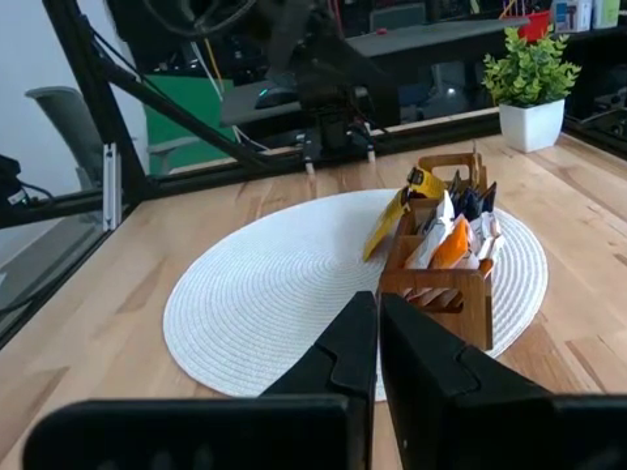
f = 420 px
Query: In terms of distance from the camera, by what margin does the spot at (47, 133) exceed the spot at (319, 332)?
Result: About 259.2 centimetres.
Query: Is the spot at (448, 375) in front of the spot at (605, 217), as seen from the camera? Yes or no?
Result: Yes.
Query: Which is nearest the camera out of the spot at (81, 342) and the spot at (43, 50)?
Result: The spot at (81, 342).
Query: Estimate the camera's range to the spot at (581, 374).
Result: About 25.5 centimetres.
